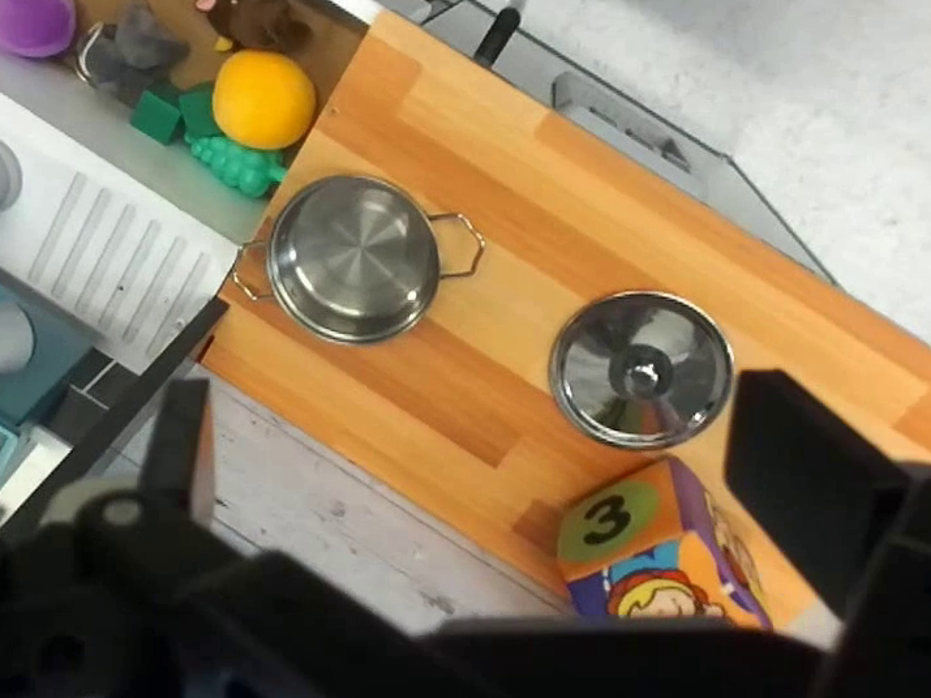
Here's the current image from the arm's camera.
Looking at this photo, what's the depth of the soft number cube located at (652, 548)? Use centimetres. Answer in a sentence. The distance between the lens and the soft number cube located at (652, 548) is 49.6 cm.
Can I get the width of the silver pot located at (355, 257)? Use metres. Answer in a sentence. The width across the silver pot located at (355, 257) works out to 0.103 m.
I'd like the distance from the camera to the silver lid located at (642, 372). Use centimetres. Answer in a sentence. The camera is separated from the silver lid located at (642, 372) by 54.3 cm.
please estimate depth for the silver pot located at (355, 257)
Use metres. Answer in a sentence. From the viewpoint of this photo, the silver pot located at (355, 257) is 0.563 m away.
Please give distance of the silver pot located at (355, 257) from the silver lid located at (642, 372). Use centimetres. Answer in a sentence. The actual distance between the silver pot located at (355, 257) and the silver lid located at (642, 372) is close to 17.6 cm.
